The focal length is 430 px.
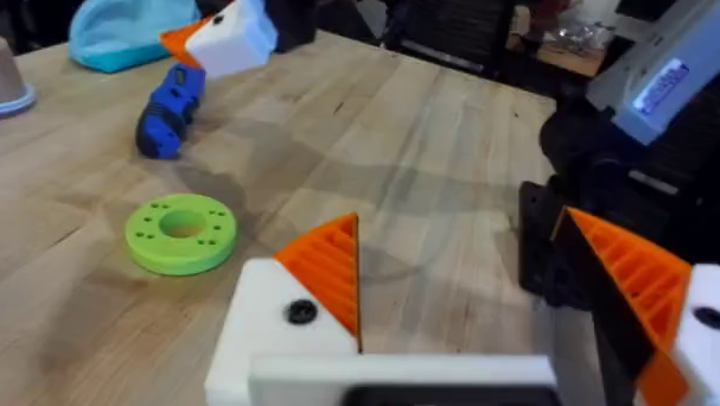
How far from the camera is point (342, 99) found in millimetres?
683

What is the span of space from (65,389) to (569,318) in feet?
1.303

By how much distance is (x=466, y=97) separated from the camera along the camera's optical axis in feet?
2.601

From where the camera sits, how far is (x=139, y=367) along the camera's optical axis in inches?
11.08

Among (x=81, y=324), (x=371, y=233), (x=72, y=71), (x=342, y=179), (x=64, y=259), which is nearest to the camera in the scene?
(x=81, y=324)

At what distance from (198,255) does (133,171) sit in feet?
0.529

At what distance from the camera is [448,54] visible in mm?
1593

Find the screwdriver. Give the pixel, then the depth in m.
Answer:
(167, 107), 0.482 m

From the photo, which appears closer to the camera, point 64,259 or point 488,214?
point 64,259

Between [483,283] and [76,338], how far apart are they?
1.092 feet

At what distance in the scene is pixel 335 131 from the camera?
59.2 cm

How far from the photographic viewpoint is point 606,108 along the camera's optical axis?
38.1cm

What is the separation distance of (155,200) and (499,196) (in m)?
0.393

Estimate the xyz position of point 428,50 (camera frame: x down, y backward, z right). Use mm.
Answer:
(-569, -1622, 257)

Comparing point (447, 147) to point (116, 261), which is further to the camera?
point (447, 147)

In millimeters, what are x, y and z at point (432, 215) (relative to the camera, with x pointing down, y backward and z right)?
(14, -483, 81)

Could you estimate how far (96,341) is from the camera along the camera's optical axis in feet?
0.949

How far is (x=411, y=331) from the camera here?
350 millimetres
